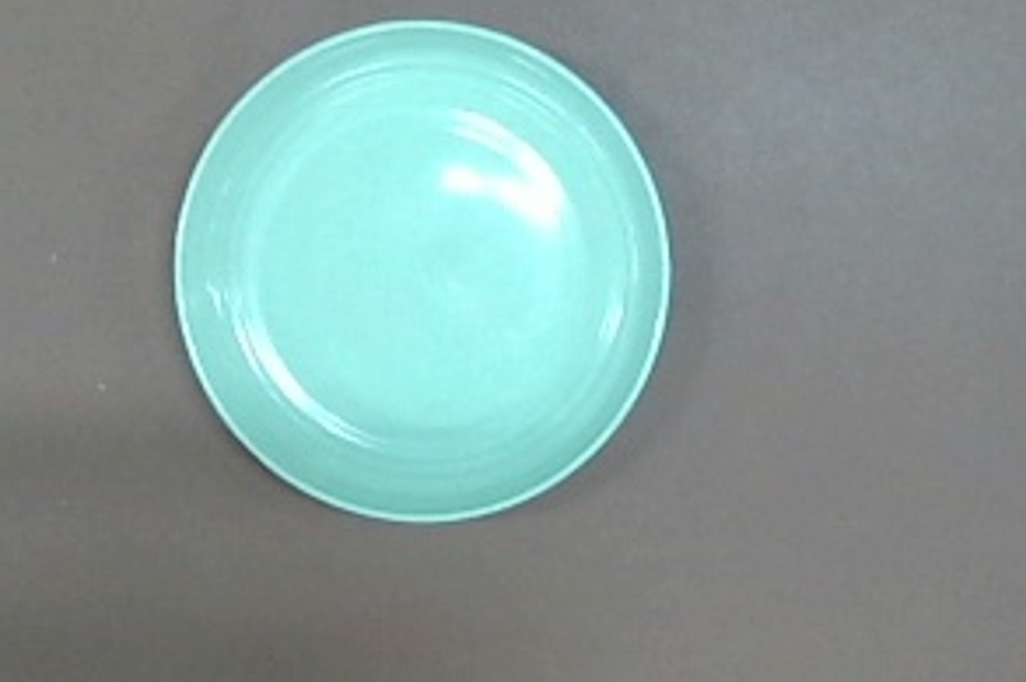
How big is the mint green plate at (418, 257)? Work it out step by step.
True size ≈ 19.7 cm
Opposite edges: (421, 22), (421, 519)
Size in the image = 519 - 22 = 497 px
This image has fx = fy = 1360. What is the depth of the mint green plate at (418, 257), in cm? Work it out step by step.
Distance from the camera = focal length * true size / size in the image = 1360 * 19.7 / 497 = 53.9 cm
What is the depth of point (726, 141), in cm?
54.9
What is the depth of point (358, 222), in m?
0.557
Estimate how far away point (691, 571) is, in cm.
58.4
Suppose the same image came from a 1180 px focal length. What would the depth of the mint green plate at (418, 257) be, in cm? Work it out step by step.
Distance from the camera = focal length * true size / size in the image = 1180 * 19.7 / 497 = 46.8 cm
